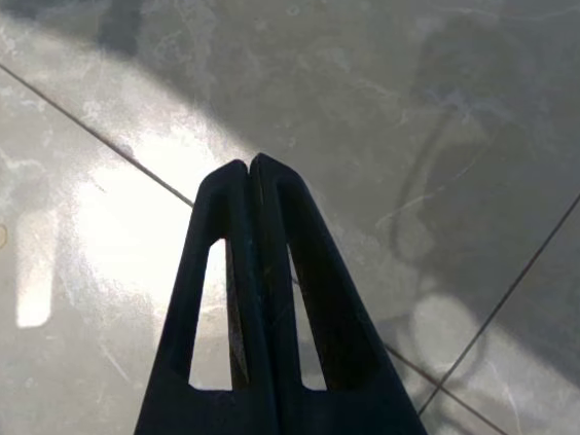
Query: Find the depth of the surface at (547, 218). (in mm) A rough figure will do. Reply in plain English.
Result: The distance between the lens and the surface at (547, 218) is 619 mm.
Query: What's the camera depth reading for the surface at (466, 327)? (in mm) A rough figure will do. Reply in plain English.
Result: The camera's distance to the surface at (466, 327) comes out to 613 mm.
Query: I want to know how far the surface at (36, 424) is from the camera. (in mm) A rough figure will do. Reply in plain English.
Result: The z-distance from the camera to the surface at (36, 424) is 584 mm.
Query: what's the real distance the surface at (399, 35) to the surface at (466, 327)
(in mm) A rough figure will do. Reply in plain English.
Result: The actual distance between the surface at (399, 35) and the surface at (466, 327) is close to 268 mm.
